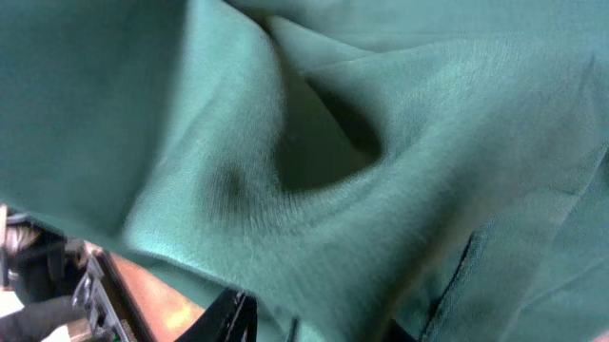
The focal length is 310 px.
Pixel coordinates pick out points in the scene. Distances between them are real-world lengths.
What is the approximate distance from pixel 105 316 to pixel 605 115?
0.485m

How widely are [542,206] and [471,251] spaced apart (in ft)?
0.112

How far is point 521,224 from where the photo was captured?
0.131m

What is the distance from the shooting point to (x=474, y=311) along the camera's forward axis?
0.444ft

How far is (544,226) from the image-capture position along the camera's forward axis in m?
0.128

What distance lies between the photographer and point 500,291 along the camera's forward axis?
13.3 centimetres

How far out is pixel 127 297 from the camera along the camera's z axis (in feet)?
1.281

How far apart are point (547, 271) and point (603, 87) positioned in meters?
0.077

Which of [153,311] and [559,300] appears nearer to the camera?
[559,300]

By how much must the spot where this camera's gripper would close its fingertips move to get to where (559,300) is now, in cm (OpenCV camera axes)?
(10.8, 1.9, 3.2)

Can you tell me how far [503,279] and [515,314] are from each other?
0.053 feet

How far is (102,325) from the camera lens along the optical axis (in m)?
0.379

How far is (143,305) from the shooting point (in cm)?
37.1

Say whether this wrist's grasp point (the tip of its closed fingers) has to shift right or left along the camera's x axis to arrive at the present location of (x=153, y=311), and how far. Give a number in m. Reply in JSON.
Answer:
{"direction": "left", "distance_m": 0.171}

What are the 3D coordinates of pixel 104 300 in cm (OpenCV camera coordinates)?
(-24.4, 16.2, 37.9)

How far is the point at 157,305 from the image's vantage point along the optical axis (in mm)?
350

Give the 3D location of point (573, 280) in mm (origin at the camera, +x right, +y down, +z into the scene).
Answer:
(111, 45, 125)

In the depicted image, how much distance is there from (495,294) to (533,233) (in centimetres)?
3.1

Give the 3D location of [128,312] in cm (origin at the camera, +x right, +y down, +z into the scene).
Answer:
(-21.1, 17.4, 37.4)

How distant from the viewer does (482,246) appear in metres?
0.134

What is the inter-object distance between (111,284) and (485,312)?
1.401 ft
